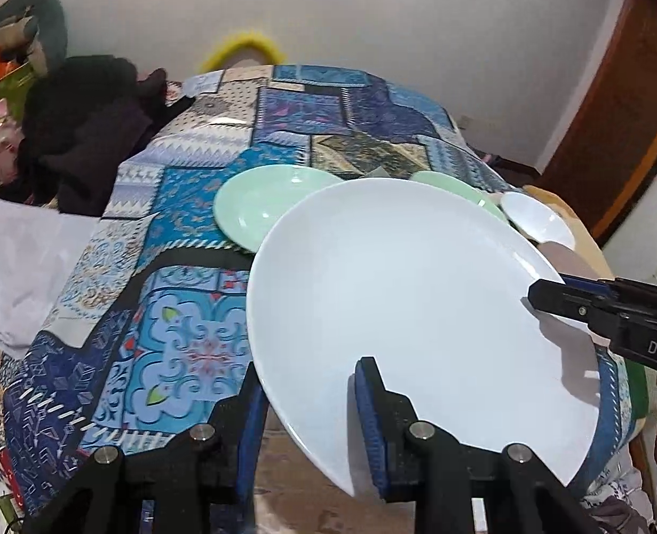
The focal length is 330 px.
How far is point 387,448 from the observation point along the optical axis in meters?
0.072

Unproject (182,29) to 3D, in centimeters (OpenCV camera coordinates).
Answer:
(-62.5, -106.8, 106.7)

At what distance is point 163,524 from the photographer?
0.042m

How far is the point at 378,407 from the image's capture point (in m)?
0.088

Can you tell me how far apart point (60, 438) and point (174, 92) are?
2.870ft

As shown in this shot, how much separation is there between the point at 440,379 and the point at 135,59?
1679 mm

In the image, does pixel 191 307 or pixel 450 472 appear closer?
pixel 450 472

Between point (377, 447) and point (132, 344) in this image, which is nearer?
point (377, 447)

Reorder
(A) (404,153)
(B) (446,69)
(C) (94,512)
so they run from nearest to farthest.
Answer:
1. (C) (94,512)
2. (A) (404,153)
3. (B) (446,69)

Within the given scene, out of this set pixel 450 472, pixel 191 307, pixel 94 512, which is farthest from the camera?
pixel 191 307

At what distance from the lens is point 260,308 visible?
0.393 feet

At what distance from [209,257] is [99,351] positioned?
0.143 m

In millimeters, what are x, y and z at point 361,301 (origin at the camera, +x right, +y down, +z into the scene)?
(15, 16, 149)

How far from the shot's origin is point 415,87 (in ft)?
5.084

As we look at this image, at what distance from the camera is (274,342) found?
0.376 ft

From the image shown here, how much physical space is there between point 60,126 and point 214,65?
1067 mm

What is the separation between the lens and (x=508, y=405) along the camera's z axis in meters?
0.132

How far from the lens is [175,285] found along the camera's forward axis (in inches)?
10.99

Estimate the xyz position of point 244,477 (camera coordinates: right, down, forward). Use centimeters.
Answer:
(-2.0, 5.1, 6.6)

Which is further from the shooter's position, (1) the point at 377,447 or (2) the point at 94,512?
(1) the point at 377,447

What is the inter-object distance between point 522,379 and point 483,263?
0.244 feet

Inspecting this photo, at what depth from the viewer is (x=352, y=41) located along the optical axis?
1303 mm

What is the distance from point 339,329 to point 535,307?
128mm
